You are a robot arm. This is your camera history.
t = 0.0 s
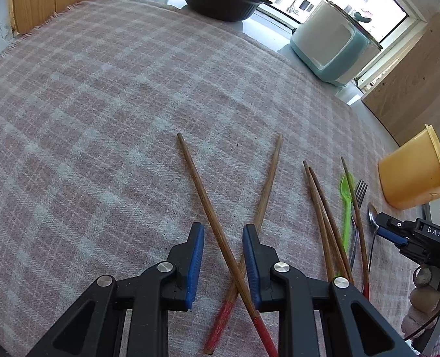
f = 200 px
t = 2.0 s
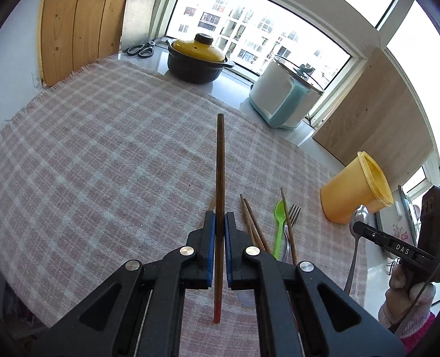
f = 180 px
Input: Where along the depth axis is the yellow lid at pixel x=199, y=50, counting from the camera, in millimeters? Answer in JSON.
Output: {"result_mm": 331}
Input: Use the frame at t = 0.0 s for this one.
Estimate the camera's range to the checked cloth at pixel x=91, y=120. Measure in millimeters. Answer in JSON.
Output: {"result_mm": 145}
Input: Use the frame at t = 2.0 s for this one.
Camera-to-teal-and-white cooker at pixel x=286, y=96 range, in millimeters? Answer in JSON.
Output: {"result_mm": 343}
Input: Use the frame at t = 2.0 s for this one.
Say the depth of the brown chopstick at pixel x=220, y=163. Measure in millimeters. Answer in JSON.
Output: {"result_mm": 118}
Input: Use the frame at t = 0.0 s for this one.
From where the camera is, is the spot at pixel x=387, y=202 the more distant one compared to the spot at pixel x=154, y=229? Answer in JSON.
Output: {"result": true}
